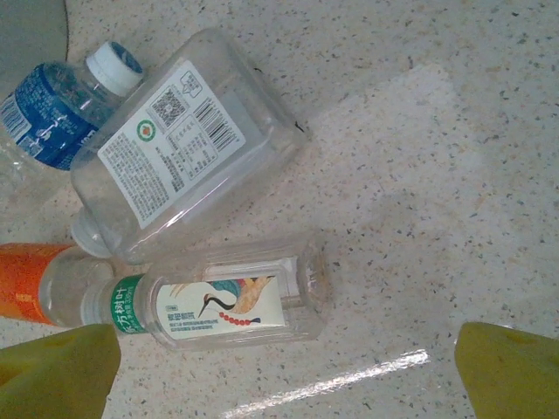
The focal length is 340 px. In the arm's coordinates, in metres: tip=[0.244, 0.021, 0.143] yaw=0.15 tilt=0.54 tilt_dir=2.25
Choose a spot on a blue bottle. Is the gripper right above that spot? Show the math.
Blue bottle: at (61, 100)
Where the gripper would land: (345, 265)
Error right in the image ≈ -0.167 m
Error up in the image ≈ 0.106 m
Image right, in the arm's axes = (cos(yaw), sin(yaw)) = (cos(0.15), sin(0.15)) = (0.989, 0.149)
Image up, in the arm's axes = (-sin(yaw), cos(yaw)) = (-0.149, 0.989)
Move = error right × image right + error up × image up = -0.167 × (0.989, 0.149) + 0.106 × (-0.149, 0.989) = (-0.181, 0.080) m
Target = tip + move = (0.244, 0.021) + (-0.181, 0.080) = (0.063, 0.101) m
Distance to move = √((-0.181)² + 0.080²) = 0.198 m
Lined up (within 0.02 m)? 0.198 ≥ 0.02, so no
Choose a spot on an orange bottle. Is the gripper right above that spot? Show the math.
Orange bottle: at (25, 284)
Where the gripper would land: (345, 265)
Error right in the image ≈ -0.199 m
Error up in the image ≈ -0.010 m
Image right, in the arm's axes = (cos(yaw), sin(yaw)) = (cos(0.15), sin(0.15)) = (0.989, 0.149)
Image up, in the arm's axes = (-sin(yaw), cos(yaw)) = (-0.149, 0.989)
Move = error right × image right + error up × image up = -0.199 × (0.989, 0.149) + (-0.010) × (-0.149, 0.989) = (-0.195, -0.040) m
Target = tip + move = (0.244, 0.021) + (-0.195, -0.040) = (0.049, -0.019) m
Distance to move = √((-0.195)² + (-0.040)²) = 0.199 m
Lined up (within 0.02 m)? 0.199 ≥ 0.02, so no
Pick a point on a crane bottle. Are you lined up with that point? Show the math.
Crane bottle: at (227, 301)
Where the gripper would land: (345, 265)
Error right in the image ≈ -0.054 m
Error up in the image ≈ -0.012 m
Image right, in the arm's axes = (cos(yaw), sin(yaw)) = (cos(0.15), sin(0.15)) = (0.989, 0.149)
Image up, in the arm's axes = (-sin(yaw), cos(yaw)) = (-0.149, 0.989)
Move = error right × image right + error up × image up = -0.054 × (0.989, 0.149) + (-0.012) × (-0.149, 0.989) = (-0.052, -0.020) m
Target = tip + move = (0.244, 0.021) + (-0.052, -0.020) = (0.192, 0.001) m
Distance to move = √((-0.052)² + (-0.020)²) = 0.056 m
Lined up (within 0.02 m)? 0.056 ≥ 0.02, so no
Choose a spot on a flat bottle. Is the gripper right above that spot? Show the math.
Flat bottle: at (183, 144)
Where the gripper would land: (345, 265)
Error right in the image ≈ -0.085 m
Error up in the image ≈ 0.075 m
Image right, in the arm's axes = (cos(yaw), sin(yaw)) = (cos(0.15), sin(0.15)) = (0.989, 0.149)
Image up, in the arm's axes = (-sin(yaw), cos(yaw)) = (-0.149, 0.989)
Move = error right × image right + error up × image up = -0.085 × (0.989, 0.149) + 0.075 × (-0.149, 0.989) = (-0.095, 0.062) m
Target = tip + move = (0.244, 0.021) + (-0.095, 0.062) = (0.149, 0.083) m
Distance to move = √((-0.095)² + 0.062²) = 0.113 m
Lined up (within 0.02 m)? 0.113 ≥ 0.02, so no
